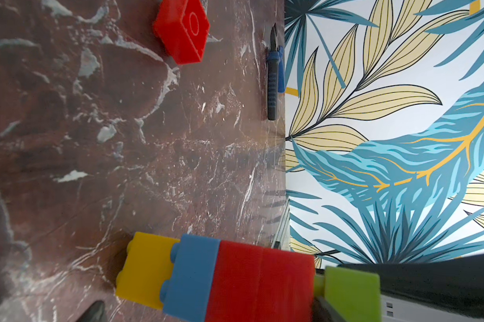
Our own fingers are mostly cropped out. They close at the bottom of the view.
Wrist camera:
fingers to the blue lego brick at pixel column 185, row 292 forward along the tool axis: 12 mm
